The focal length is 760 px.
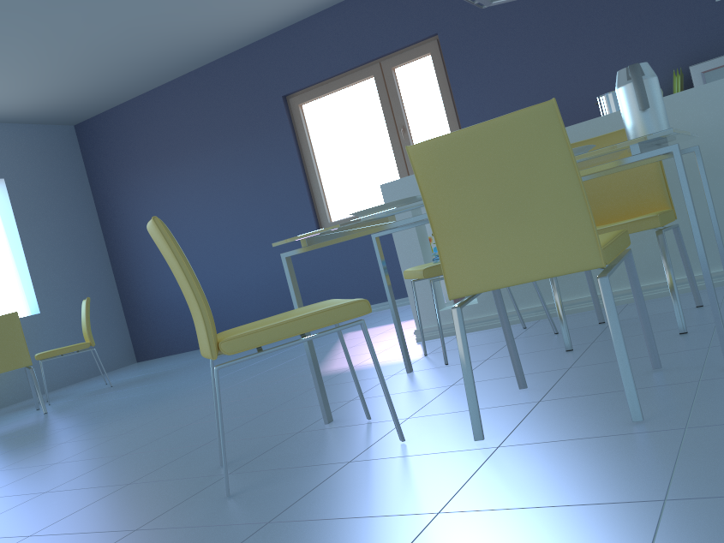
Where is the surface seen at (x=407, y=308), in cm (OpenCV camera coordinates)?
(35, 29, 587)

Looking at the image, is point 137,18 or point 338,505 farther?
point 137,18

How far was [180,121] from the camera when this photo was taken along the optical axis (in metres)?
7.04

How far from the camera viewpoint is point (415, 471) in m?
1.65

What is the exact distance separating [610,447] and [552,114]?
682 millimetres

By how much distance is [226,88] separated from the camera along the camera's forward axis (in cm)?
675

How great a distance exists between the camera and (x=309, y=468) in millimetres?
1902

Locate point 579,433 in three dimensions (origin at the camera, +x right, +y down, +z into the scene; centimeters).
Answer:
(46, 35, 163)

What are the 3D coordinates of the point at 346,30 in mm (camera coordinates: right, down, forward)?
(-125, -1940, 6133)

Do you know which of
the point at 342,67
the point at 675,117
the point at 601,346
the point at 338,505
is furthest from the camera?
the point at 342,67

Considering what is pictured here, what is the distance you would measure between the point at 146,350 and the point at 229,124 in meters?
2.49

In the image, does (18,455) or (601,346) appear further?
(18,455)

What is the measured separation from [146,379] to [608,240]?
4.42 m

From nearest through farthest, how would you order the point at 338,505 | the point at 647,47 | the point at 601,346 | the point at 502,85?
the point at 338,505
the point at 601,346
the point at 647,47
the point at 502,85

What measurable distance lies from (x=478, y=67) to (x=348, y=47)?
112 cm

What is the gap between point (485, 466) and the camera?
157cm

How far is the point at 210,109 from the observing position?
686 cm

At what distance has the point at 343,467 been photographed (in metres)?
1.84

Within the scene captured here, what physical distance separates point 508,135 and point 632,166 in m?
1.00

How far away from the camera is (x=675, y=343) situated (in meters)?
2.26

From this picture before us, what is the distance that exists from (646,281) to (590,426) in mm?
1753

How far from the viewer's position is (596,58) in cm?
529
